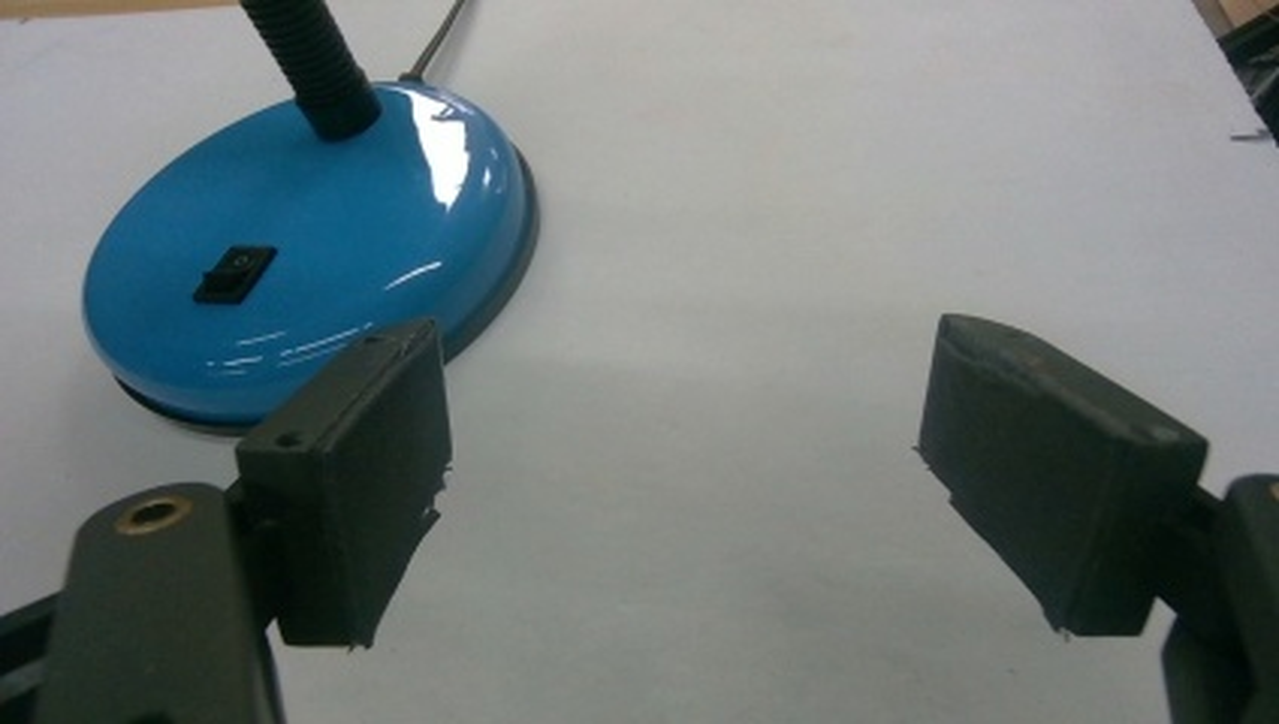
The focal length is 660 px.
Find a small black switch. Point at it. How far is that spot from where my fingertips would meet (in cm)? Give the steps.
Where the fingertips would meet: at (690, 399), depth ≈ 11.2 cm
Small black switch: at (227, 279), depth ≈ 17.7 cm
Forward = object depth − fingertip depth = 17.7 − 11.2 = 6.5 cm
Right of the fingertips ≈ -12.0 cm
Down from the fingertips ≈ -2.9 cm
Straight-line distance = √(forward² + right² + down²) = √(6.5² + (-12.0)² + (-2.9)²) = 14.0 cm
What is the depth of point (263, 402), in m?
0.170
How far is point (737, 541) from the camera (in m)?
0.143
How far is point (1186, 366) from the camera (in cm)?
15.5
